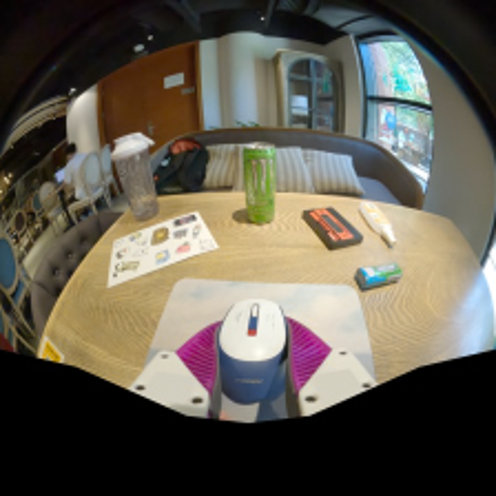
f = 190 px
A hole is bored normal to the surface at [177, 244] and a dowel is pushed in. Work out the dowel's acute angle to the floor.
around 89 deg
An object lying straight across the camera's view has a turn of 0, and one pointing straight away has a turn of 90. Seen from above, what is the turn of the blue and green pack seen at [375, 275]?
around 3 deg
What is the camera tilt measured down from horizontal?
around 40 deg
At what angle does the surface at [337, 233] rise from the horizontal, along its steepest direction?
around 1 deg
